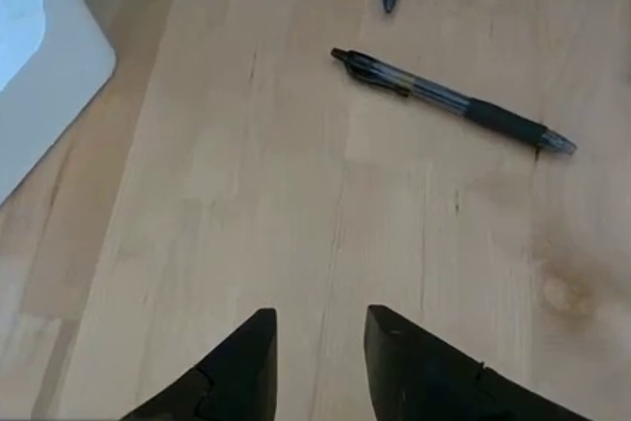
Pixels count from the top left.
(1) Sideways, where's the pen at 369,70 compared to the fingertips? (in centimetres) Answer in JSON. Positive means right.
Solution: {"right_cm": 4.8}
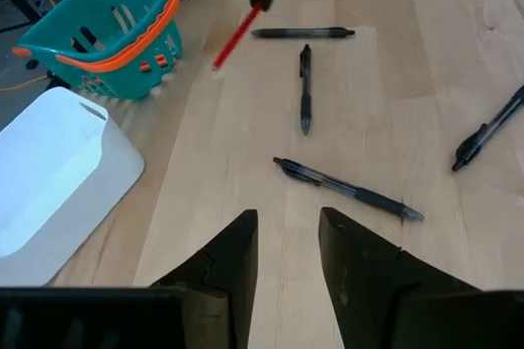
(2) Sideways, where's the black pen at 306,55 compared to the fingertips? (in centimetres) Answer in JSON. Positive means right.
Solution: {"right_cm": 5.4}
